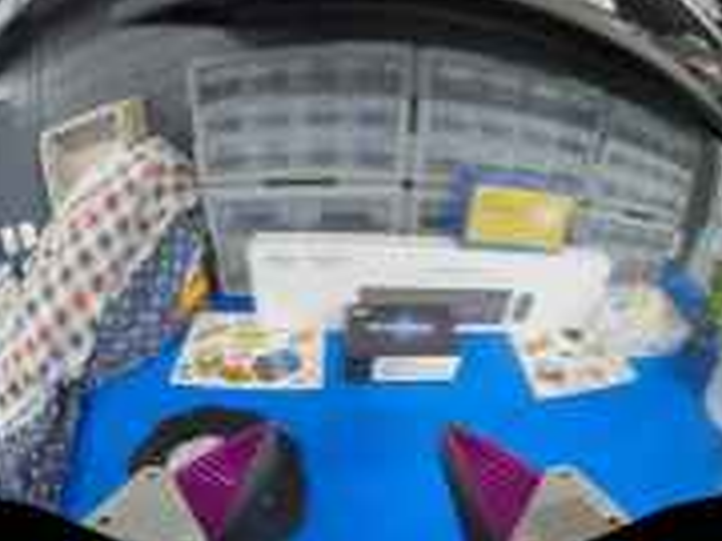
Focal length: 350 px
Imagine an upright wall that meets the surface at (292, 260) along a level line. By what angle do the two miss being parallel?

approximately 5 degrees

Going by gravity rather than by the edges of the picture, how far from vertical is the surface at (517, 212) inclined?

approximately 1 degree

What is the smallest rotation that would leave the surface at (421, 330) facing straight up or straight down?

approximately 3 degrees

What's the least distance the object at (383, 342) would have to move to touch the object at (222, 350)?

approximately 1.2 inches

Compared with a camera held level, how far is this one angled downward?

approximately 33 degrees

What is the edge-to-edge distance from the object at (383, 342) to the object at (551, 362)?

approximately 4.4 inches

